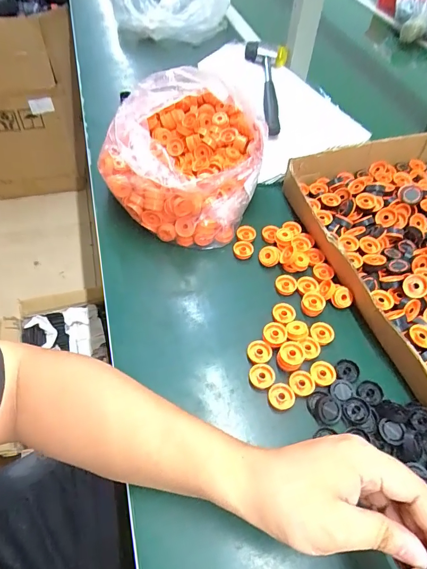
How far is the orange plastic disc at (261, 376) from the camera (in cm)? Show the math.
Edge pixels: (248, 376), (275, 376)
Physical size across the view: about 2.8 cm
Apparent size = 275 - 248 = 27 px
Focal length: about 370 px
Distance from the camera = focal length * physical size / apparent size = 370 * 2.8 / 27 = 38.4 cm
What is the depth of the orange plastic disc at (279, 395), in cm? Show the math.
Edge pixels: (281, 382), (281, 411)
Physical size across the view: about 2.9 cm
Apparent size = 411 - 382 = 29 px
Distance from the camera = focal length * physical size / apparent size = 370 * 2.9 / 29 = 37.0 cm
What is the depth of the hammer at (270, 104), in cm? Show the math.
Edge pixels: (279, 45), (269, 137)
Physical size across the view: about 16.2 cm
Apparent size = sqrt((279 - 269)^2 + (137 - 45)^2) = 93 px
Distance from the camera = focal length * physical size / apparent size = 370 * 16.2 / 93 = 64.5 cm
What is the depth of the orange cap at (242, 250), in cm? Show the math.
Edge pixels: (232, 250), (254, 250)
Physical size across the view: about 2.8 cm
Apparent size = 254 - 232 = 22 px
Distance from the camera = focal length * physical size / apparent size = 370 * 2.8 / 22 = 47.1 cm
